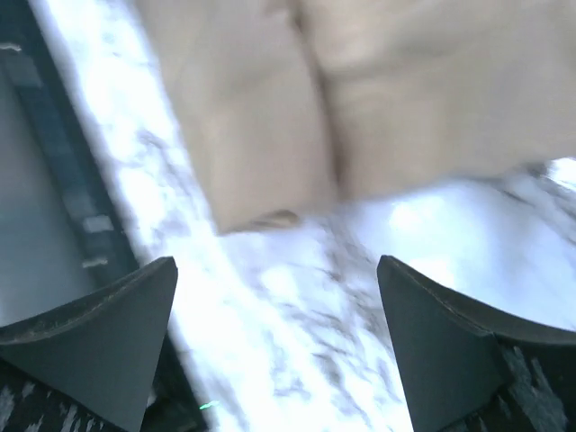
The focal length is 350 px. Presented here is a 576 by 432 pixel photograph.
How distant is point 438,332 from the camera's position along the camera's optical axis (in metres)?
0.091

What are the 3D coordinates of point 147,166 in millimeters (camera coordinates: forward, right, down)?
(298, -121, -44)

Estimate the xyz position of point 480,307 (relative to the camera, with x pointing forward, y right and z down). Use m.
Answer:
(0.092, 0.050, 0.023)

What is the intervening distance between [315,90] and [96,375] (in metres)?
0.160

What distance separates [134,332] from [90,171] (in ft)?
0.959

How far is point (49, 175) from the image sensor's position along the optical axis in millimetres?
389

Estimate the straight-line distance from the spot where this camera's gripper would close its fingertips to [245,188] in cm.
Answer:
5.4

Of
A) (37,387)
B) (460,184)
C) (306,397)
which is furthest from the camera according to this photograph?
(306,397)

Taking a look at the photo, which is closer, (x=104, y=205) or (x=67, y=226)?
(x=104, y=205)

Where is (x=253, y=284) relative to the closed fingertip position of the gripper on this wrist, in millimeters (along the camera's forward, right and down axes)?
(117, -22, 31)

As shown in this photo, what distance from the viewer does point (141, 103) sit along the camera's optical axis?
0.924ft

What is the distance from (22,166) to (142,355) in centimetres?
42.6

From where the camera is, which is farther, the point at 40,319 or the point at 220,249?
the point at 220,249

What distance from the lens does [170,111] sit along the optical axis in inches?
10.48

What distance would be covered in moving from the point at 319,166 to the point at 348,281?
8.0 cm

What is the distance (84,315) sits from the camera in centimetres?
8.7

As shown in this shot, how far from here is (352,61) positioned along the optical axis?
186mm

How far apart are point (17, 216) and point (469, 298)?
55.5 centimetres

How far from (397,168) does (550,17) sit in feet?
0.283

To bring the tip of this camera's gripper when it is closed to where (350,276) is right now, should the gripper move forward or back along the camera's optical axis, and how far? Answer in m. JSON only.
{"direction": "forward", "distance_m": 0.070}

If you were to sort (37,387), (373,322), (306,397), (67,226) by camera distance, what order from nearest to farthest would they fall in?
(37,387) < (373,322) < (306,397) < (67,226)

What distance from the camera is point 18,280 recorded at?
52.4 centimetres

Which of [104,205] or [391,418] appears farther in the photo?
[104,205]

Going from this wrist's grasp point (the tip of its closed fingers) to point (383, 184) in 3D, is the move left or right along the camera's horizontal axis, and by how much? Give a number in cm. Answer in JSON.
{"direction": "right", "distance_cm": 5.7}

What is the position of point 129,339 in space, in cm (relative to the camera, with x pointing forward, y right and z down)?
(10.6, -4.9, 3.7)

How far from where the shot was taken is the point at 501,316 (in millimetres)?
85

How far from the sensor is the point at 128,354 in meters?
0.105
